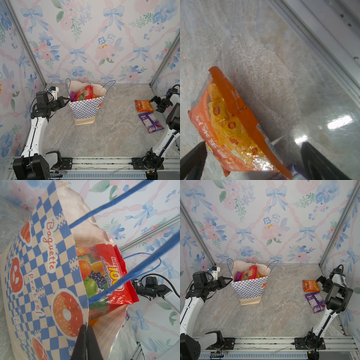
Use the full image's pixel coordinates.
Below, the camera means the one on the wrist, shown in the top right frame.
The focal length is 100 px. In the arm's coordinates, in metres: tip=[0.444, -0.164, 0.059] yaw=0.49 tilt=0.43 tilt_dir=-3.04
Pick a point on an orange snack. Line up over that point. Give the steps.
Orange snack: at (233, 127)
Going straight down, the gripper lands at: (263, 133)
Offset right in the image ~ -0.032 m
Offset up in the image ~ 0.007 m
Image right, in the arm's axes = (cos(yaw), sin(yaw)) = (cos(0.49), sin(0.49)) = (0.882, 0.471)
Image up, in the arm's axes = (-sin(yaw), cos(yaw)) = (-0.471, 0.882)
Move = offset right * image right + offset up * image up = -0.032 * (0.882, 0.471) + 0.007 * (-0.471, 0.882) = (-0.032, -0.009) m
Target = tip + move = (0.444, -0.164) + (-0.032, -0.009) = (0.412, -0.173) m
Length of the move = sqrt((-0.032)**2 + (-0.009)**2) = 0.033 m
Lined up to begin with (within 0.02 m)? 0.033 >= 0.02, so no
